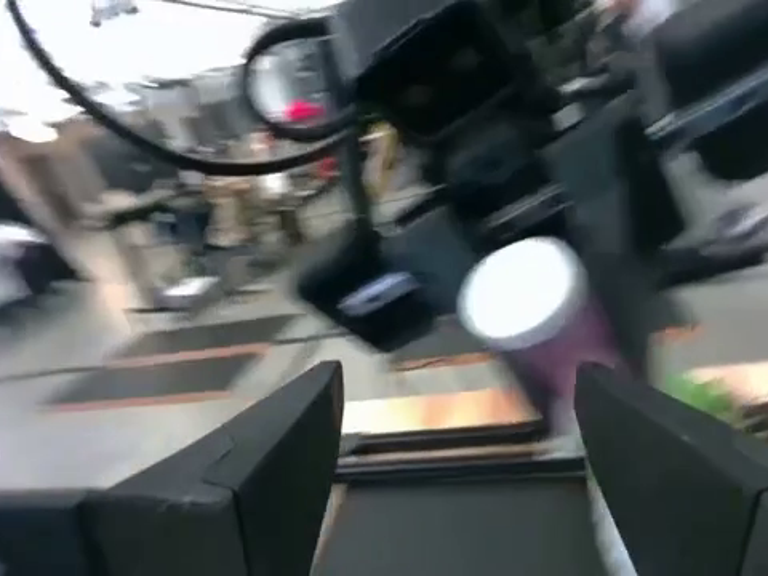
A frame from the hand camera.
Please report the distance between the lens and the white cap at [525, 287]. A rough figure will do.
=> 12 cm
Which direction along the image's vertical axis must the gripper shift to point at the white cap at [525, 287]?
=> Up
Relative to the gripper, is the white cap at [525, 287] on the left? Answer yes or no.
=> No
